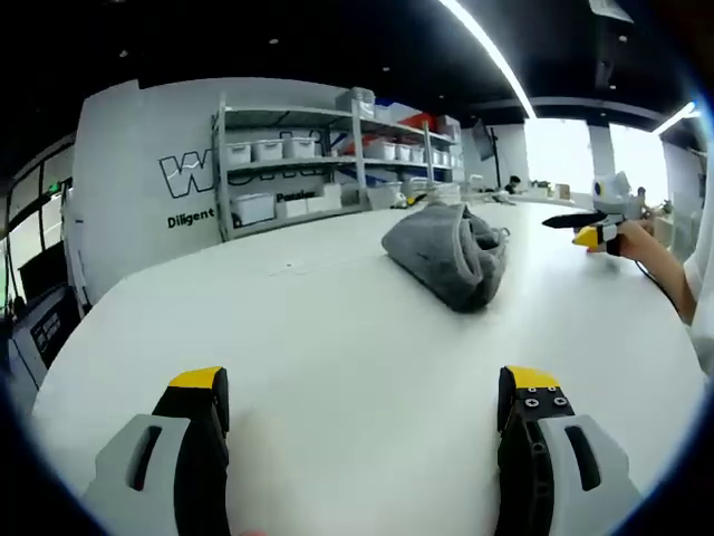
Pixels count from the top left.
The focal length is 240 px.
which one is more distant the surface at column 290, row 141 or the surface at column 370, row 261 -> The surface at column 290, row 141, it's more distant.
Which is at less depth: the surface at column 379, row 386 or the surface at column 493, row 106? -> That's the surface at column 379, row 386.
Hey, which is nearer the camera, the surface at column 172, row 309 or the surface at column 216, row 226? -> Looks like the surface at column 172, row 309.
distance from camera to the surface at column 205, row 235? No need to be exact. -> I'd say 2.1 m.
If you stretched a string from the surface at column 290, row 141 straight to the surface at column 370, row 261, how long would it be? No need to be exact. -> I'd say 2.2 m.
